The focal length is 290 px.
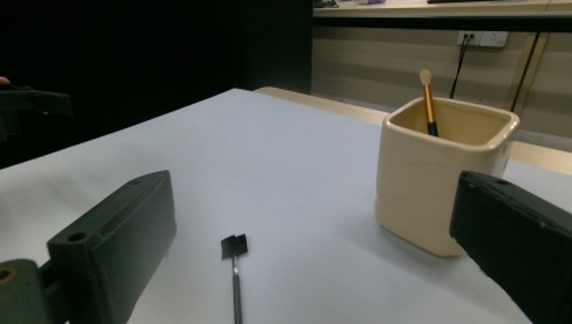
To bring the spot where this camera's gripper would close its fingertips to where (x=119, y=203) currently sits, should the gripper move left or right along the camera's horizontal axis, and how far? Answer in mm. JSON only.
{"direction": "left", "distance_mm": 46}

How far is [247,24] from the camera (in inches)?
42.56

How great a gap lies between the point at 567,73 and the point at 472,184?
146.3 centimetres

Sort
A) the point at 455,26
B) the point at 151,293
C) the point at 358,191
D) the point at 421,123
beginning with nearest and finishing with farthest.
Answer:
1. the point at 151,293
2. the point at 421,123
3. the point at 358,191
4. the point at 455,26

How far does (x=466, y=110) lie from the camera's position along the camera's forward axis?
252mm

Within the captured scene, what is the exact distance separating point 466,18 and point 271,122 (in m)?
0.806

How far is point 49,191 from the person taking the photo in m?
0.394

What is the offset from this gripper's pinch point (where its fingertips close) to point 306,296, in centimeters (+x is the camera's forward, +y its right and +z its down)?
(11.8, 0.8, 9.8)

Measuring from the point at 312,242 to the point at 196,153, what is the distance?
0.833ft

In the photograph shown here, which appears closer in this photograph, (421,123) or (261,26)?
(421,123)

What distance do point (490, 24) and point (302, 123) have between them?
779 mm

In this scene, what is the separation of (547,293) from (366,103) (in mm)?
1715

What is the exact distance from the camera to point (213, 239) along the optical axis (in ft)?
0.958

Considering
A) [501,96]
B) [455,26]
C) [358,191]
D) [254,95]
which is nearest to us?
[358,191]

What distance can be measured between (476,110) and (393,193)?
3.93 inches

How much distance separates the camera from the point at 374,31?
147.8 centimetres

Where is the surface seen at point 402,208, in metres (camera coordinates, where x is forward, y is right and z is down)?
(0.247, 0.100, 0.039)

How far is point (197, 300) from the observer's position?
0.773 ft

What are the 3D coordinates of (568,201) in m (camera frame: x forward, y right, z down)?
(0.292, 0.285, 0.040)

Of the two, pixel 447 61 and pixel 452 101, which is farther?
pixel 447 61

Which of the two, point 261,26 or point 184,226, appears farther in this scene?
point 261,26

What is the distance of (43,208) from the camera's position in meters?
0.361

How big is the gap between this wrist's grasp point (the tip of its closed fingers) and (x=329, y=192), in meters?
0.233

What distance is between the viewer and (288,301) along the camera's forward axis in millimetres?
228

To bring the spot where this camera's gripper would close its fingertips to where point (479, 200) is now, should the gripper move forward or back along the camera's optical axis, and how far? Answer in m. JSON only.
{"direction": "back", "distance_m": 0.036}

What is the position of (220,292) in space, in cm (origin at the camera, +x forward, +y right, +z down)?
(24.0, -5.3, 10.7)

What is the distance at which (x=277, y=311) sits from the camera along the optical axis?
22.2cm
